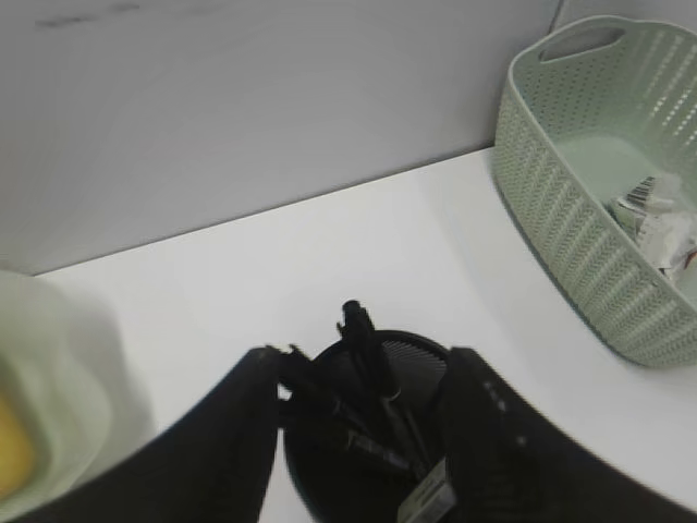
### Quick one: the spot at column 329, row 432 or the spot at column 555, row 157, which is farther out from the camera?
The spot at column 555, row 157.

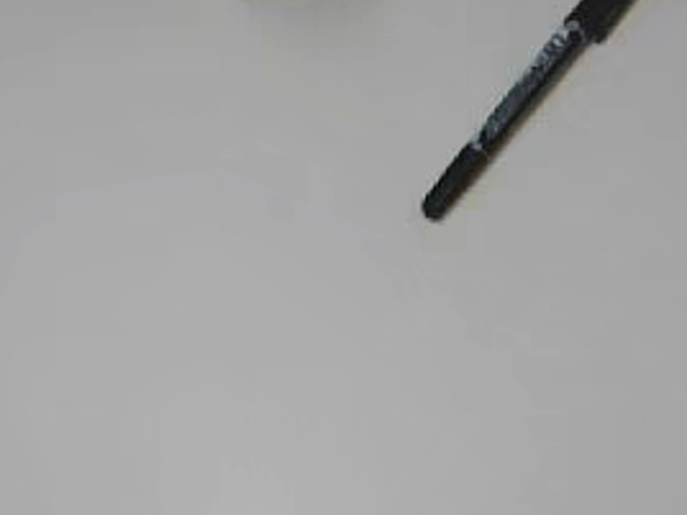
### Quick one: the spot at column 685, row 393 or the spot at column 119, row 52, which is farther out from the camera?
The spot at column 119, row 52.

